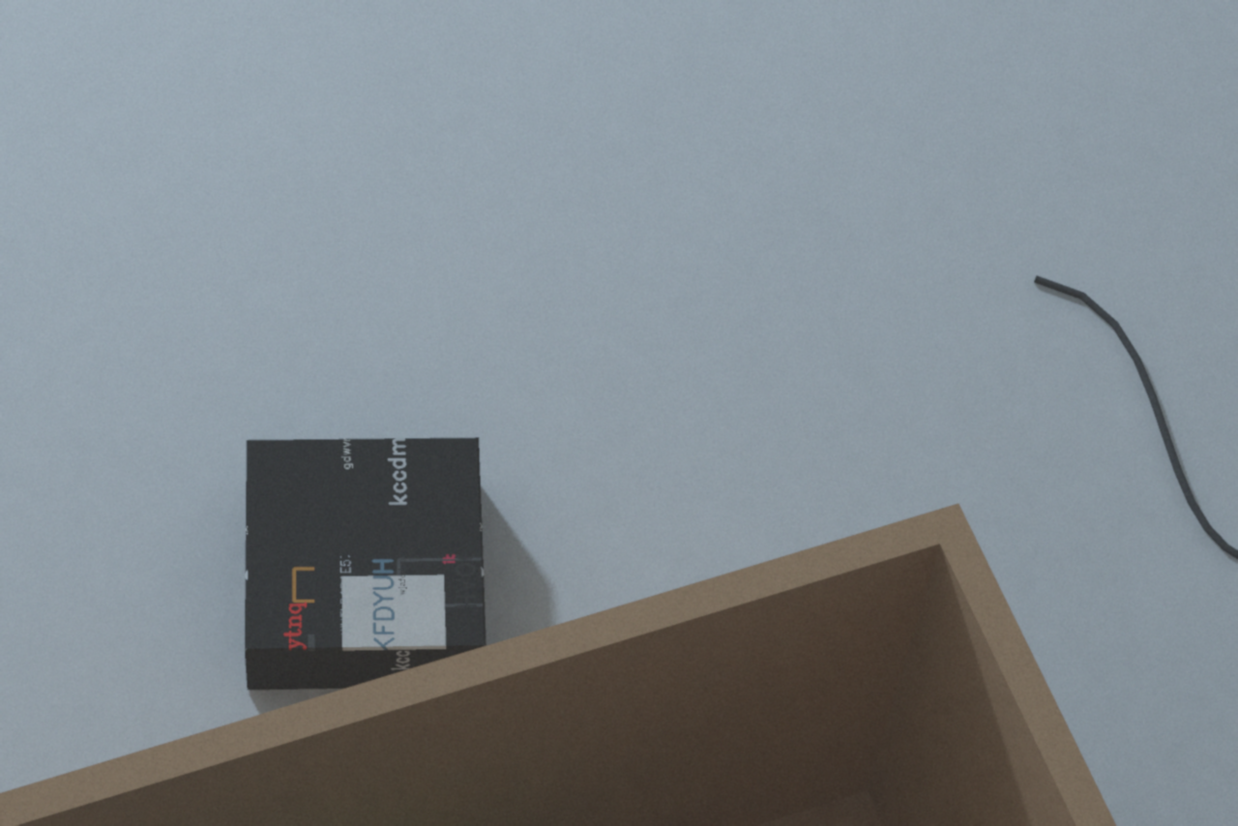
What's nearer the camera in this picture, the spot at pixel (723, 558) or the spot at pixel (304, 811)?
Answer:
The spot at pixel (304, 811)
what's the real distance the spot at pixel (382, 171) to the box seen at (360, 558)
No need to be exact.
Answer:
Approx. 0.18 m
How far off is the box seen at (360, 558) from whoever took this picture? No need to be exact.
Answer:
Approx. 1.12 m
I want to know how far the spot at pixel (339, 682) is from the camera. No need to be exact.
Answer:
Approx. 1.12 m
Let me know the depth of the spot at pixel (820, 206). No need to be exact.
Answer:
Approx. 1.25 m
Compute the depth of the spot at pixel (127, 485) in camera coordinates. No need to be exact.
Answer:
Approx. 1.17 m
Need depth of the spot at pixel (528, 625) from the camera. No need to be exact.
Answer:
Approx. 1.15 m
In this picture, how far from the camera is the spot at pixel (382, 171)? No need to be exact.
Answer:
Approx. 1.24 m
